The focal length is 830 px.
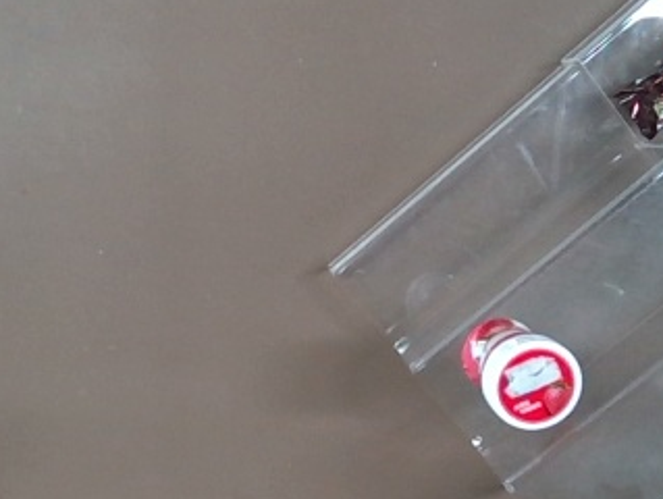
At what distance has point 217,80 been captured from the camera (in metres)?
0.59

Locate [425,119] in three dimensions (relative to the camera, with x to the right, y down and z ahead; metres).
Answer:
(0.065, -0.090, 0.597)

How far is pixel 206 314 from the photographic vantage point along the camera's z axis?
1.982ft

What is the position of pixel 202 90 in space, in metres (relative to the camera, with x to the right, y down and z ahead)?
(-0.091, -0.111, 0.589)

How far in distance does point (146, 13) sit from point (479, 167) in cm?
25.5

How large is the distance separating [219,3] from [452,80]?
16.9cm

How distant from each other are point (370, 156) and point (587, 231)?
0.16m

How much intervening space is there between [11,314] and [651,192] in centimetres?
47.0

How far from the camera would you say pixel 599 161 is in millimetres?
606

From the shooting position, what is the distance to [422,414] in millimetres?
618

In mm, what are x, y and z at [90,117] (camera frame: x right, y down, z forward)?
(-171, -93, 587)

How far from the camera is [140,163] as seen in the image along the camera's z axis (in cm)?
59.1

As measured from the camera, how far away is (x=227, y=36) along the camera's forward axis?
586 mm

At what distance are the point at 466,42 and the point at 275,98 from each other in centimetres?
13.6

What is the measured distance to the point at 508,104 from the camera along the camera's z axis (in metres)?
0.60

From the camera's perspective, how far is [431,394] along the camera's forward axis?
617 millimetres

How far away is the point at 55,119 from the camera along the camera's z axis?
58.6cm

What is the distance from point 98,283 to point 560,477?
366mm
